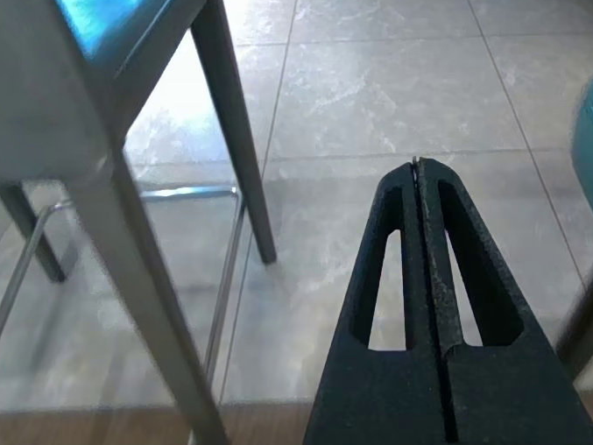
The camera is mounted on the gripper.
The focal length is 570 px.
Along the camera's viewing axis, the point at [384, 48] is 167.5 centimeters out.
Relative to the point at [346, 249], the point at [263, 38] is further back by 71.4 centimeters.
The camera is separated from the point at [528, 57] by 155.4 centimeters.
The camera is separated from the point at [222, 219] by 118.6 centimeters.
The point at [217, 403] has a depth from the camera of 88.3 centimeters.
The Euclidean distance from the point at [263, 38] to the point at [217, 403] measures 125.8 centimeters.
The camera sees the point at [340, 218] at a depth of 114.8 centimeters.
